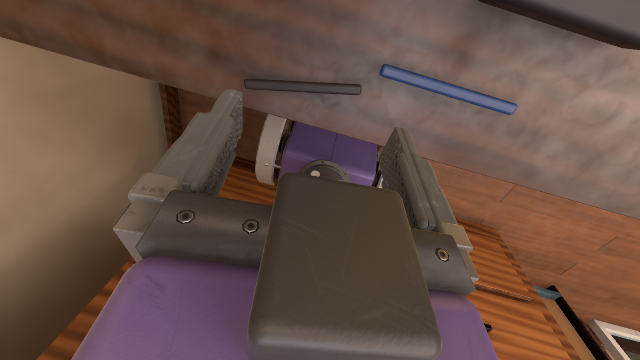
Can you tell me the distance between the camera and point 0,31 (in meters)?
0.332

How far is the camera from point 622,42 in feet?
0.739

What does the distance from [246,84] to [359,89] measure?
15.2cm

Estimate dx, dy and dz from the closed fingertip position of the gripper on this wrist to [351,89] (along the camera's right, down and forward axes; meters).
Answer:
(0.043, -0.084, 0.154)

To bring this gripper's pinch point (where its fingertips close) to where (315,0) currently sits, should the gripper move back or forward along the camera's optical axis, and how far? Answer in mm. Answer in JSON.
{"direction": "forward", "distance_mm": 114}

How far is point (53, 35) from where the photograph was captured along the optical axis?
1.071ft

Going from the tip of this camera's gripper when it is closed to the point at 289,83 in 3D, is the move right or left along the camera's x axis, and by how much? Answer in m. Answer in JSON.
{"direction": "left", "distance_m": 0.039}

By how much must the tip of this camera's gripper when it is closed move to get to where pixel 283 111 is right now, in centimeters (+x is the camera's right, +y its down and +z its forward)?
(-5.2, -6.6, 19.2)

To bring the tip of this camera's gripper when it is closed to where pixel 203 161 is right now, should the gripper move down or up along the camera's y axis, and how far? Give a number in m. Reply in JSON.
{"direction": "down", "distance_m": 0.026}

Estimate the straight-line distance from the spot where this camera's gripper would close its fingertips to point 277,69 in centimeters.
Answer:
20.4

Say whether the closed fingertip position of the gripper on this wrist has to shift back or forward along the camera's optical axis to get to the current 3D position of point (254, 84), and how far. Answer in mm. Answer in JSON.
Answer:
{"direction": "forward", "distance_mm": 166}

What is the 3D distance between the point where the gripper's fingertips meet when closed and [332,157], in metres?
0.708

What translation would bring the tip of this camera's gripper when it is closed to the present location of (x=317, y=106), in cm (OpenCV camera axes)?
(-0.2, -7.0, 18.1)

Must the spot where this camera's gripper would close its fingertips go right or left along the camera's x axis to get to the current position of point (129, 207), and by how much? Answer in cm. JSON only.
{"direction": "left", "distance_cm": 5.8}

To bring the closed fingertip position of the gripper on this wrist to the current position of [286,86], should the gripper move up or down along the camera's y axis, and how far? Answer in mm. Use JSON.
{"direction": "up", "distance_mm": 91}

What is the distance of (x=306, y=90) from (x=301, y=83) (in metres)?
0.011

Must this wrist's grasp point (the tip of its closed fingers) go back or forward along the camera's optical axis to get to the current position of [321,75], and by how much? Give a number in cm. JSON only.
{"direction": "forward", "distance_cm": 15.8}

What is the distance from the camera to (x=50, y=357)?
0.534 metres

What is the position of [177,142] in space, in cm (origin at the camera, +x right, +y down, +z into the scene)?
(-5.9, -1.5, 9.8)
